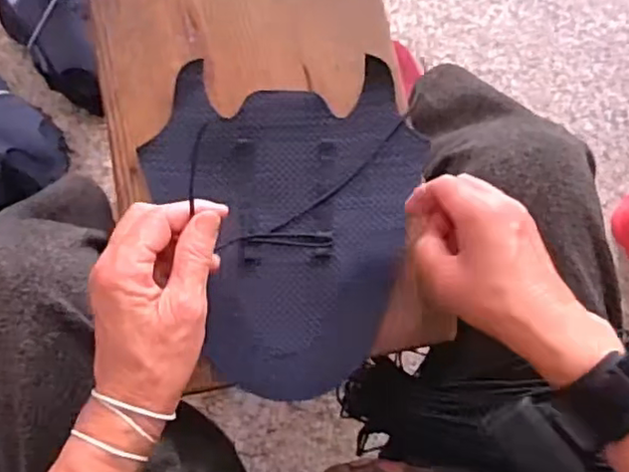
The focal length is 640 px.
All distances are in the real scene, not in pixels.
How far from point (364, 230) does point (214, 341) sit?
0.445ft

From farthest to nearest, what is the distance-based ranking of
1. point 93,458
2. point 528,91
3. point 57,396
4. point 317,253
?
point 528,91 → point 317,253 → point 57,396 → point 93,458

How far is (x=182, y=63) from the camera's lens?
49.4 centimetres

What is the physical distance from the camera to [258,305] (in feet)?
1.532

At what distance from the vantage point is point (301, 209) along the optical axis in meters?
0.478

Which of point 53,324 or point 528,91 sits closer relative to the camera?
point 53,324

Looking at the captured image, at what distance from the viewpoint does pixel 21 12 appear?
2.721ft

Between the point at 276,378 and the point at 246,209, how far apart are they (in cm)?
12.6

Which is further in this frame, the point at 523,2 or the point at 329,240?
the point at 523,2

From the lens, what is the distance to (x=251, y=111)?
1.610 ft

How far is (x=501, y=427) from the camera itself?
17.65 inches

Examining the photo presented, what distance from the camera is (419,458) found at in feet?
1.577

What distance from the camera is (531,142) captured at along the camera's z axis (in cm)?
45.9

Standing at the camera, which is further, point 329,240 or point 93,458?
point 329,240

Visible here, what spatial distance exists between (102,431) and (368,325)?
8.07 inches

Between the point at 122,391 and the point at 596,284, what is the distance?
0.327 metres

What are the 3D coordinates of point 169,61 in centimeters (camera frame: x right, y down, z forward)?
(-11.2, -13.5, 49.3)

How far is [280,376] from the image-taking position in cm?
46.0

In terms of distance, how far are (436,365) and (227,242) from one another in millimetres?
185

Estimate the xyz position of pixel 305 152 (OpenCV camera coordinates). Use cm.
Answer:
(-0.7, -6.3, 48.6)

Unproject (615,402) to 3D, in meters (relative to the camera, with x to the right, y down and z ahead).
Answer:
(0.158, 0.088, 0.336)

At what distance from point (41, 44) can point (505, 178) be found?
0.658 m

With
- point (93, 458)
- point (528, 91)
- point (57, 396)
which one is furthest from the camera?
point (528, 91)
